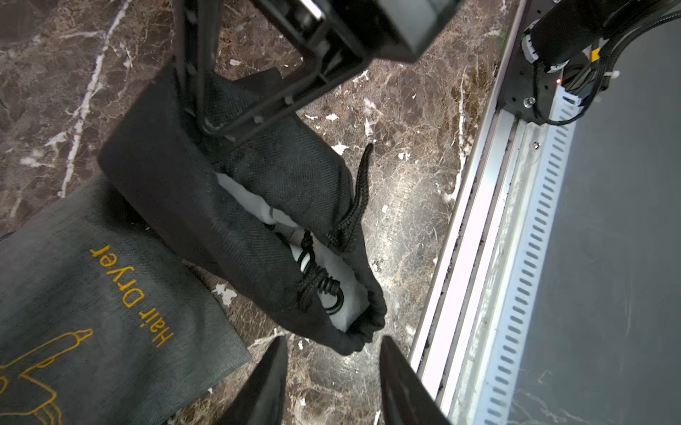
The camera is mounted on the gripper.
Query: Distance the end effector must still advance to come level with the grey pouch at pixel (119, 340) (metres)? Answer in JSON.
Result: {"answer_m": 0.05}
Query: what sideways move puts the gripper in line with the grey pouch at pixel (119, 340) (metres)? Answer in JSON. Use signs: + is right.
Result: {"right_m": -0.15}
